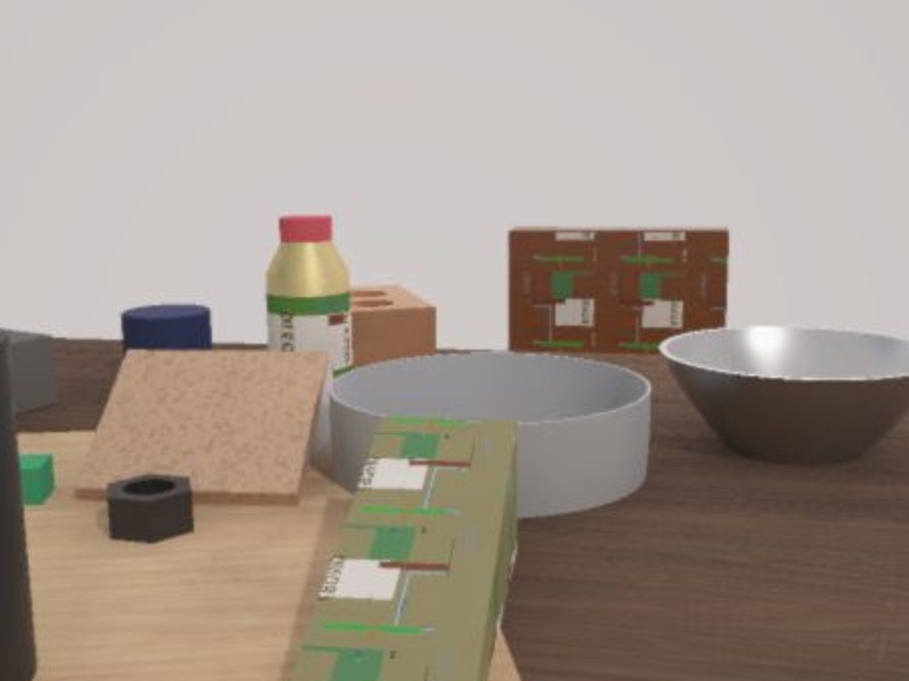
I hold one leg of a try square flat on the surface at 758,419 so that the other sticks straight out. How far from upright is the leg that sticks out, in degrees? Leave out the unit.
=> 54
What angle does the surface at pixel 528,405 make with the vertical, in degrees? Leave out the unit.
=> 3
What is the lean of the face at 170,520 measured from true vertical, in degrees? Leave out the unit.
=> 0
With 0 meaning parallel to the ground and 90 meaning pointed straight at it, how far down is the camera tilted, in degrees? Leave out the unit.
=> 11
